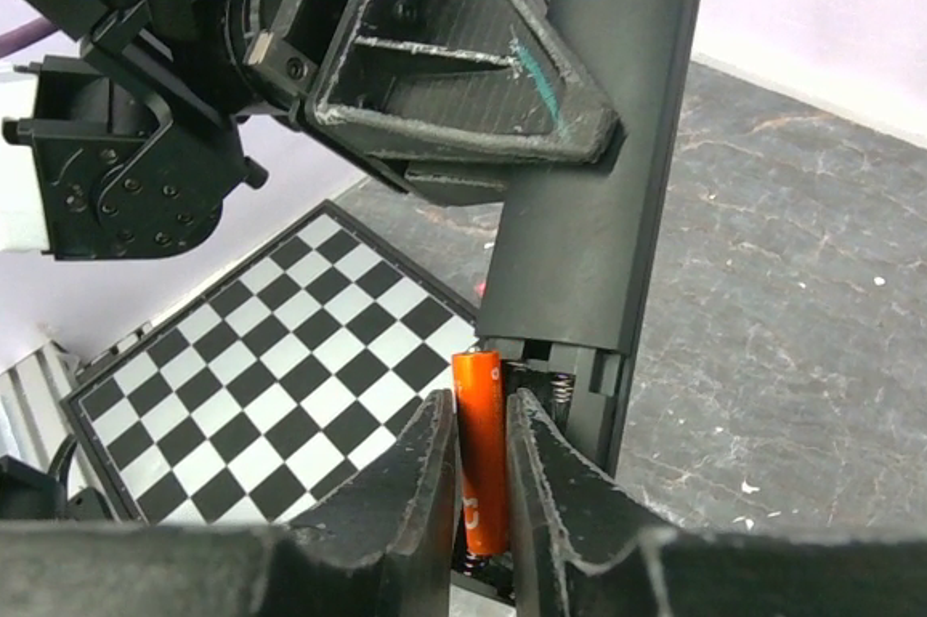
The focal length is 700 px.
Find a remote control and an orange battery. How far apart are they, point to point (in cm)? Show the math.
Remote control: at (599, 210), depth ~ 15.3 cm
Orange battery: at (478, 435), depth ~ 14.1 cm
Gap in the image plane ~ 5.4 cm
Depth gap = 15.3 - 14.1 = 1.2 cm
Distance = sqrt(gap in the image plane**2 + depth gap**2) = sqrt(5.4**2 + 1.2**2) = 5.5 cm
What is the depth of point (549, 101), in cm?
16.0
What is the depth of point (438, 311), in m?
0.585
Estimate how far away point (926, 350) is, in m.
0.485
